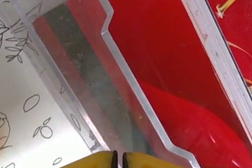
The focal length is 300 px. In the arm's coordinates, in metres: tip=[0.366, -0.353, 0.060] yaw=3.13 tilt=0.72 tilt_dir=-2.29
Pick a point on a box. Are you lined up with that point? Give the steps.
Box: pixel (32, 7)
Where the gripper would land if it went straight down: (74, 142)
Offset right in the picture ≈ -0.019 m
Offset up in the picture ≈ 0.057 m
Picture right, in the arm's axes = (cos(yaw), sin(yaw)) = (cos(3.13), sin(3.13)) = (-1.000, 0.012)
Picture up, in the arm's axes = (-sin(yaw), cos(yaw)) = (-0.012, -1.000)
Move = offset right × picture right + offset up × picture up = -0.019 × (-1.000, 0.012) + 0.057 × (-0.012, -1.000) = (0.018, -0.057) m
Target = tip + move = (0.366, -0.353) + (0.018, -0.057) = (0.384, -0.410) m
Distance to move = √(0.018² + (-0.057)²) = 0.060 m
Lined up (within 0.02 m)? 0.060 ≥ 0.02, so no
